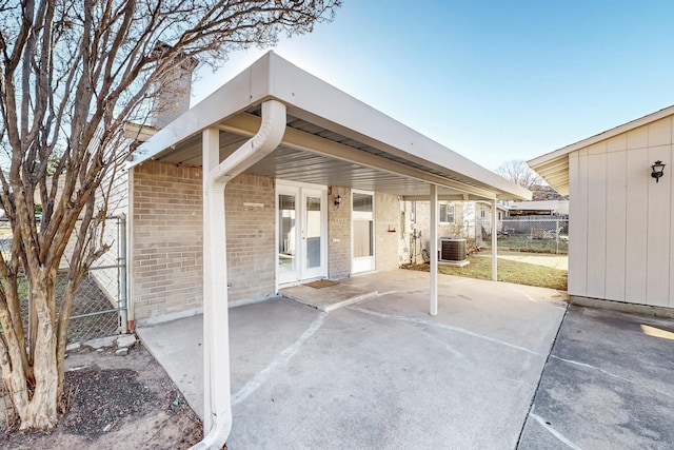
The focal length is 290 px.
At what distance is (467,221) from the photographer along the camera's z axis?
49.1 feet

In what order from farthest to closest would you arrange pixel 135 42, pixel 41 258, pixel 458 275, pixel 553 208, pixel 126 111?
1. pixel 553 208
2. pixel 458 275
3. pixel 135 42
4. pixel 126 111
5. pixel 41 258

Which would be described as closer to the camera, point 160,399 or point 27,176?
point 27,176

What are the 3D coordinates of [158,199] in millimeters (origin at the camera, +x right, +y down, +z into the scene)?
(-2542, -360, 4105)

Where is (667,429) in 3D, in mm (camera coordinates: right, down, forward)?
(2384, 1475, 2082)

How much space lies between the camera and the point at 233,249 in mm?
4988

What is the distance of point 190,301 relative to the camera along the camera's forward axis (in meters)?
4.46

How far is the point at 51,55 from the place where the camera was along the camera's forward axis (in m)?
2.35

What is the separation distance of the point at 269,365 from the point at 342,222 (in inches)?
180

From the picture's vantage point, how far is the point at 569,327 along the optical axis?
165 inches

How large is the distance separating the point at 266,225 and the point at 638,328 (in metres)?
6.01

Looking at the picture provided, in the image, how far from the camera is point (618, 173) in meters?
4.93

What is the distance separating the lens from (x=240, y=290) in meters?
5.10

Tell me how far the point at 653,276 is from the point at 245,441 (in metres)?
6.38

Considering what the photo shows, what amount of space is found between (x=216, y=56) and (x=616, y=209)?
670 cm

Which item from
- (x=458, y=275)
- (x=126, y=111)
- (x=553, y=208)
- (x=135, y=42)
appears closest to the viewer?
(x=126, y=111)

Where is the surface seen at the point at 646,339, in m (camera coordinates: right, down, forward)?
(3.99, 1.48, 3.72)

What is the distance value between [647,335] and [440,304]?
2.67 m

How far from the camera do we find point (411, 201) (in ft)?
32.2

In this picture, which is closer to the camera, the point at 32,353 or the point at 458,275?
the point at 32,353

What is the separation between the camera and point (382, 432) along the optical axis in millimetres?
2033

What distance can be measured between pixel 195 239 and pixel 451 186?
443 cm

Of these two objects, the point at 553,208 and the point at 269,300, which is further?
the point at 553,208
